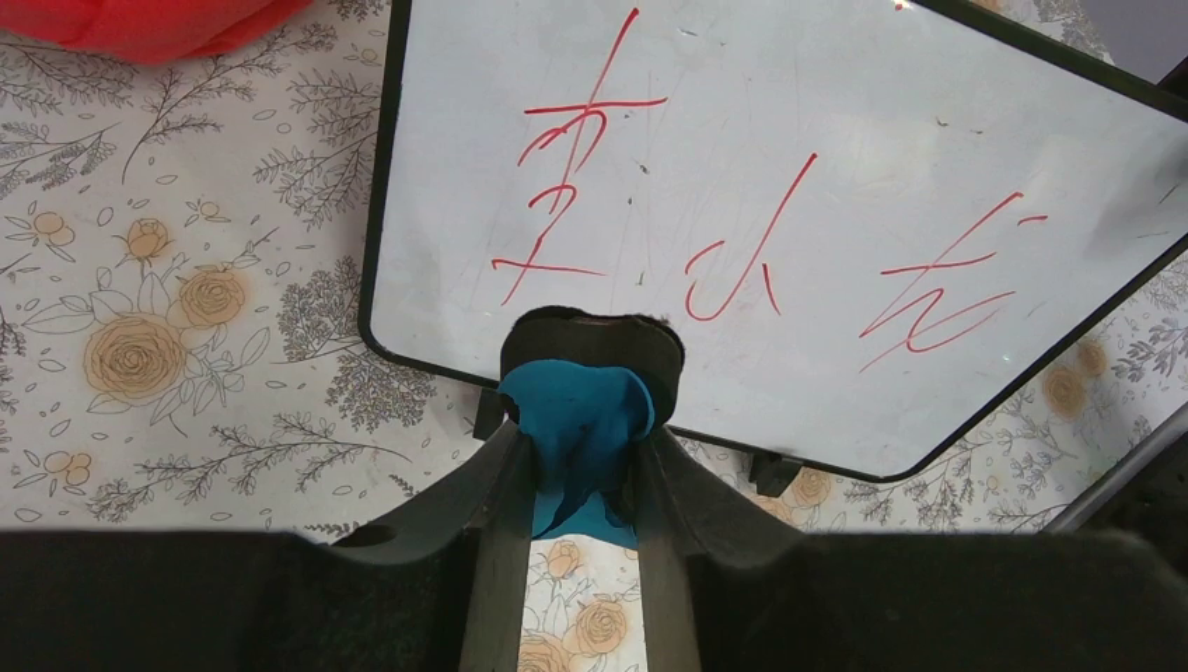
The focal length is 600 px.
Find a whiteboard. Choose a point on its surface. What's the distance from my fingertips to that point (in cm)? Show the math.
Where the fingertips would meet: pixel (585, 421), depth ~ 14.9 cm
Whiteboard: pixel (835, 185), depth ~ 21.6 cm
Forward = object depth - fingertip depth = 21.6 - 14.9 = 6.7 cm
Right of the fingertips ~ 8.9 cm
Down from the fingertips ~ -7.6 cm
Straight-line distance = sqrt(forward**2 + right**2 + down**2) = sqrt(6.7**2 + 8.9**2 + (-7.6)**2) = 13.5 cm
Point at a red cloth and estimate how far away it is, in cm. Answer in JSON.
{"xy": [150, 31], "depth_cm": 24.6}
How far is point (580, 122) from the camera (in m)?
0.203
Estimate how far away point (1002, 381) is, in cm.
27.8
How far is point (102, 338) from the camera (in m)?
0.266
